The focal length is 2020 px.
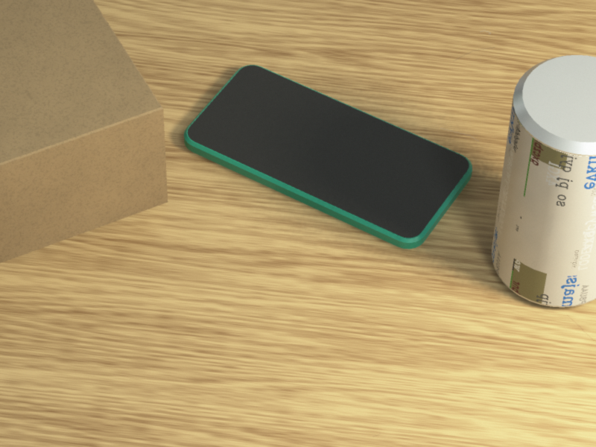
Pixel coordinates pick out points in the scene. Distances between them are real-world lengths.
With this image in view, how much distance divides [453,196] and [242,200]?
112 millimetres

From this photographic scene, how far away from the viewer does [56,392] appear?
99.0 cm

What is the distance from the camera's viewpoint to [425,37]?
115.8 cm

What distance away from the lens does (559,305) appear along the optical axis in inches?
40.32

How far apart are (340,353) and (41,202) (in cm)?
17.0

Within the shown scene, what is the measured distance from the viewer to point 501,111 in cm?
112.0

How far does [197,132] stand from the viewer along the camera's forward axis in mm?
1095

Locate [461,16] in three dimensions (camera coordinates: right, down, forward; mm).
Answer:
(95, -120, 1170)

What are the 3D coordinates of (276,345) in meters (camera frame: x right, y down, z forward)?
(-0.011, 0.061, 1.012)

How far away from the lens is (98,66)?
1035mm

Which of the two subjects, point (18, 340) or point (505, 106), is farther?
point (505, 106)

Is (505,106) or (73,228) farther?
(505,106)

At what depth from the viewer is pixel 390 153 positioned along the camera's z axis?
3.566ft

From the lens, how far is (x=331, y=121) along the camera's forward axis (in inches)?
43.37

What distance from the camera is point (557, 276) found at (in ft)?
3.304

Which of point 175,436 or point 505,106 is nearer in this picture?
point 175,436

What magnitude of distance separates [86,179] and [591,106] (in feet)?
0.851

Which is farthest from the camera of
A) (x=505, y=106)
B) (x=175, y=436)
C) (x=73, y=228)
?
(x=505, y=106)

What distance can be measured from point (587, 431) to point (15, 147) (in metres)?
0.313

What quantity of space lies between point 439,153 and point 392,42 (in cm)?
9.7

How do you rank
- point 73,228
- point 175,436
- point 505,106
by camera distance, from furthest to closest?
point 505,106 > point 73,228 > point 175,436

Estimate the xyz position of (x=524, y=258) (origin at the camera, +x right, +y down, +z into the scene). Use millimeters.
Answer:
(113, 18, 1008)

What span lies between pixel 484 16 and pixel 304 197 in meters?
0.181
